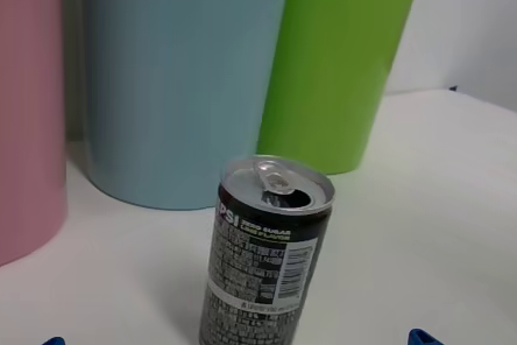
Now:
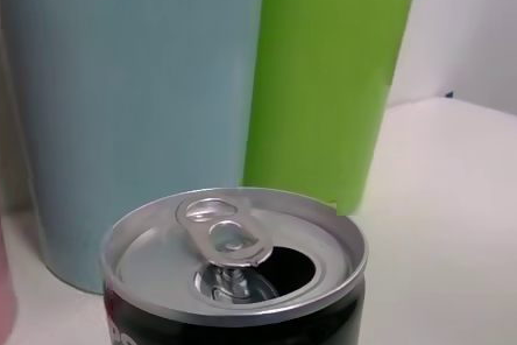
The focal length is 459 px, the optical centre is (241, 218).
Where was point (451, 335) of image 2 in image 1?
[424, 264]
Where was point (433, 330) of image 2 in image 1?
[410, 259]
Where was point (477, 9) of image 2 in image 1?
[485, 10]
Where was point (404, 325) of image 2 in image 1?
[386, 254]
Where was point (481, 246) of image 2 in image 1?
[461, 207]
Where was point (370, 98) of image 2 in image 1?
[375, 67]
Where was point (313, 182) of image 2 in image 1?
[320, 137]
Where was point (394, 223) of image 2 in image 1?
[387, 183]
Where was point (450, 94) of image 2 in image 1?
[453, 88]
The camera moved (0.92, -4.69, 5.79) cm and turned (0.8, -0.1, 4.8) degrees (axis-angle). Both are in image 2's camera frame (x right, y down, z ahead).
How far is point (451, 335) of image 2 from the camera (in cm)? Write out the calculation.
In image 1: (424, 264)
Lens distortion: small
Corrected for the turn = (424, 264) rotated by (-0.8, 0.1, -4.8) degrees = (429, 255)
Disparity in y = 255 - 335 = -80 px
Pixels from centre = 255 - 218 = 37 px
Depth = (focal length × move down - pixels from centre × move ahead) / disparity = (459 × (-4.69) - 37 × 5.79) / (-80) = (-2152.71 - 214.23) / (-80) = -2366.94 / (-80) = 29.6 cm
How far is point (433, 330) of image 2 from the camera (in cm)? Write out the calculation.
In image 1: (410, 259)
Lens distortion: small
Corrected for the turn = (410, 259) rotated by (-0.8, 0.1, -4.8) degrees = (414, 251)
Disparity in y = 251 - 330 = -79 px
Pixels from centre = 251 - 218 = 33 px
Depth = (focal length × move down - pixels from centre × move ahead) / disparity = (459 × (-4.69) - 33 × 5.79) / (-79) = (-2152.71 - 191.07) / (-79) = -2343.78 / (-79) = 29.7 cm
